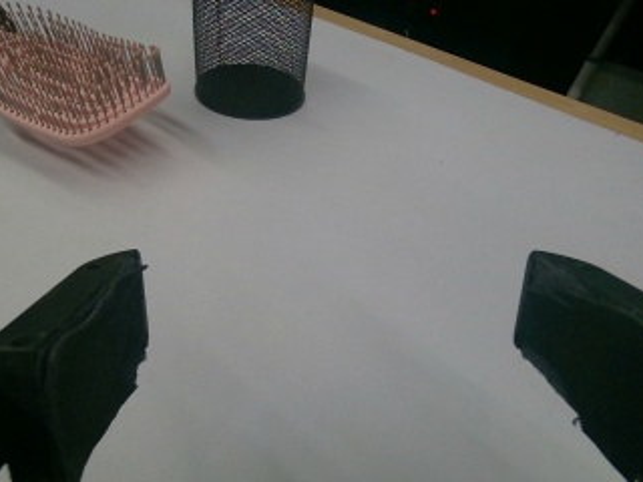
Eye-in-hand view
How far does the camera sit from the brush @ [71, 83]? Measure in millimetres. roughly 227 millimetres
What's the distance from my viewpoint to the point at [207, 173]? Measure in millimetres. roughly 252 millimetres
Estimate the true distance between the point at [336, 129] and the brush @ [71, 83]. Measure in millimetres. roughly 167 millimetres
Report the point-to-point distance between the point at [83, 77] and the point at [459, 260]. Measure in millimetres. roughly 221 millimetres
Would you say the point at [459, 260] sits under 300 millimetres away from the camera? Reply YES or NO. YES
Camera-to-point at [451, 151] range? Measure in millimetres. roughly 307 millimetres
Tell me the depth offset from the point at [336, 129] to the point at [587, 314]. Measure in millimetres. roughly -232 millimetres
